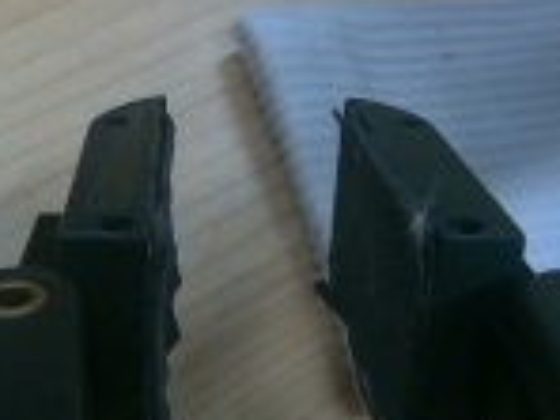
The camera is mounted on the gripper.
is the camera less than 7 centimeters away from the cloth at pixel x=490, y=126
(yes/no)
no
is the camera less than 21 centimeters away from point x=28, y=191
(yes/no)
yes
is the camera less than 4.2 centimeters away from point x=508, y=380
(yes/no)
no
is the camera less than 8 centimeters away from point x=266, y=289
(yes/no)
no
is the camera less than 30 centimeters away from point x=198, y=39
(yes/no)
yes
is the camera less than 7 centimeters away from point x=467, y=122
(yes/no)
no
